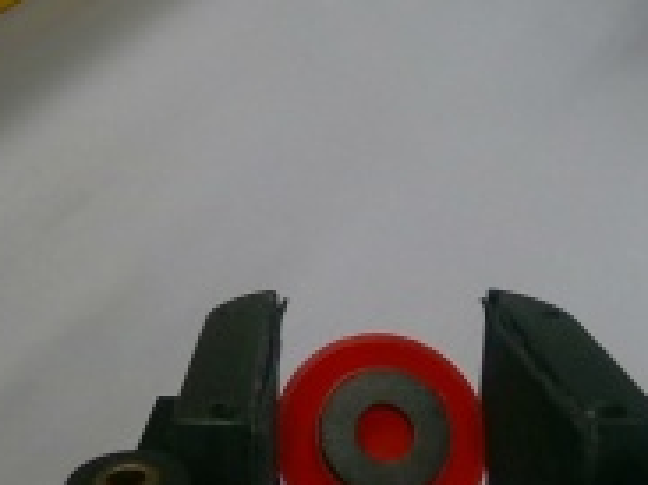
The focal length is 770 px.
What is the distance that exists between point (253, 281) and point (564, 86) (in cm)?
13.0

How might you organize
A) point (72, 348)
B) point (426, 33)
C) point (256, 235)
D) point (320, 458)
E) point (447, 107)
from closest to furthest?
point (320, 458) < point (72, 348) < point (256, 235) < point (447, 107) < point (426, 33)

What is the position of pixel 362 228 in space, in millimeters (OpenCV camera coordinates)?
(11, -4, 221)

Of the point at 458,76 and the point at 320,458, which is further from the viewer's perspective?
the point at 458,76

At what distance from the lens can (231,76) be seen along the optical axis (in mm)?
252

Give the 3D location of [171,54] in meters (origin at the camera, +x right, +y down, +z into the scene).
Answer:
(-0.050, -0.061, 0.255)

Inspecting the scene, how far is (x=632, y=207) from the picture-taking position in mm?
235

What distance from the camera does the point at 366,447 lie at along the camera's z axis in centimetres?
8.7

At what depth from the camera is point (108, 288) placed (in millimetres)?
201

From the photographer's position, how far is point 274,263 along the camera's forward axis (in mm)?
211

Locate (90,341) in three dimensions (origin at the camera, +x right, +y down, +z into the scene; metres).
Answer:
(-0.059, 0.025, 0.192)

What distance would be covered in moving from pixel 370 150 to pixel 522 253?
0.182ft

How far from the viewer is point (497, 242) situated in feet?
0.730

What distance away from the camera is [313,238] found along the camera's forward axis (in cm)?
21.7

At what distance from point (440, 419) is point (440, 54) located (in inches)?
7.91

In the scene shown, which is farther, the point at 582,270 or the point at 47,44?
the point at 47,44

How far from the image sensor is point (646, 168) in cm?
24.5

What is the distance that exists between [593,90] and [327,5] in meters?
0.095

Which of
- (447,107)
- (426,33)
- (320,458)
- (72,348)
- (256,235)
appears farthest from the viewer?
(426,33)

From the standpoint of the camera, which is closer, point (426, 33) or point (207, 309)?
point (207, 309)

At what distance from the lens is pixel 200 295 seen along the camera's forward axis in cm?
20.3

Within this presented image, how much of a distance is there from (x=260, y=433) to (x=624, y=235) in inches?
7.15
